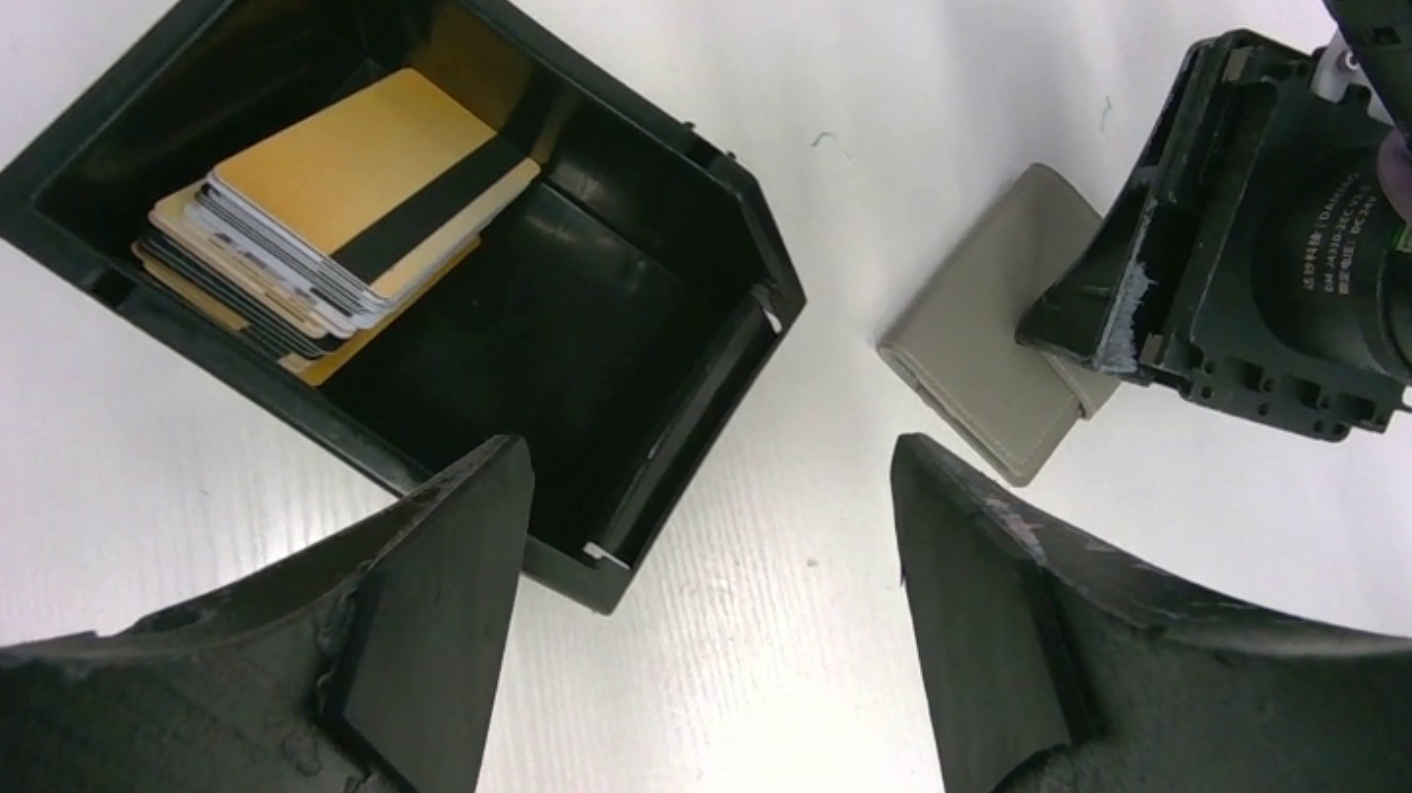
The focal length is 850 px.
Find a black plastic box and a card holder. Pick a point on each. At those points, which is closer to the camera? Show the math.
Black plastic box: at (588, 343), depth ≈ 29.1 cm
Card holder: at (1003, 392), depth ≈ 32.8 cm
Depths: 29.1 < 32.8
Closer: black plastic box
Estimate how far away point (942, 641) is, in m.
0.12
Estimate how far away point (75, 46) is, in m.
0.26
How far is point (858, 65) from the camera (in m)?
0.34
